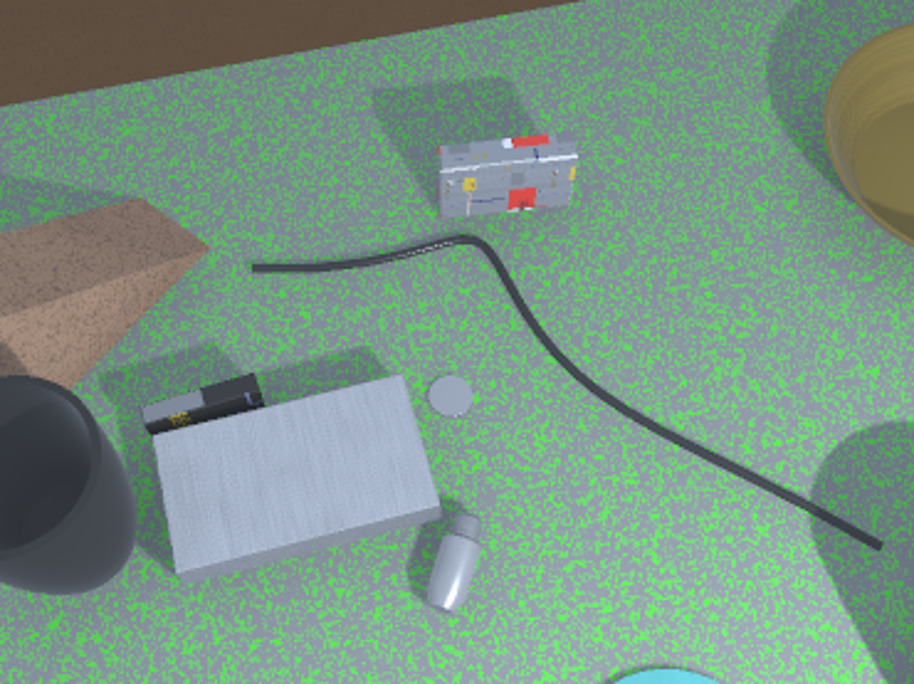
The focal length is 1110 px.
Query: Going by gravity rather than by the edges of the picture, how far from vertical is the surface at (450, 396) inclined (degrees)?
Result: 90
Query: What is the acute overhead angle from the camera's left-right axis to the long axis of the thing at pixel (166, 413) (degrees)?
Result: 19
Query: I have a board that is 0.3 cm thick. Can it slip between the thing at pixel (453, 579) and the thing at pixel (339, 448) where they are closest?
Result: Yes
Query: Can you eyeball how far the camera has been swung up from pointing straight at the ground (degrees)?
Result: 26
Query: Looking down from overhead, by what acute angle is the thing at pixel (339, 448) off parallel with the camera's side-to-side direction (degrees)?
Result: 16
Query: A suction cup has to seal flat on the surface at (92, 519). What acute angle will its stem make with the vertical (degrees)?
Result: 90
